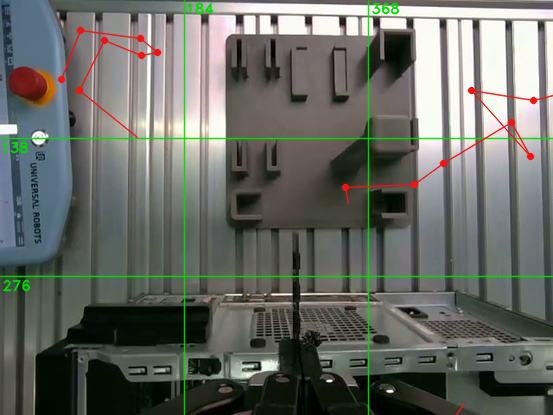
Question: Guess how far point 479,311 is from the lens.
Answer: 33.2 cm.

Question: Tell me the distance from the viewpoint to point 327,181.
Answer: 38.0 cm.

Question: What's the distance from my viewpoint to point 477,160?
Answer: 39.5 cm.

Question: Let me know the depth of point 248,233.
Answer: 38.1 cm.

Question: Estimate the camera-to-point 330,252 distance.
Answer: 38.5 cm.

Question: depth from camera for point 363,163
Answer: 33.0 cm.

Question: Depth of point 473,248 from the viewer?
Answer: 39.1 cm.

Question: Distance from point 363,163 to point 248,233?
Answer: 14.3 cm.

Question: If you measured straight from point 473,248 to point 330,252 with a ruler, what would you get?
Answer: 16.7 cm.

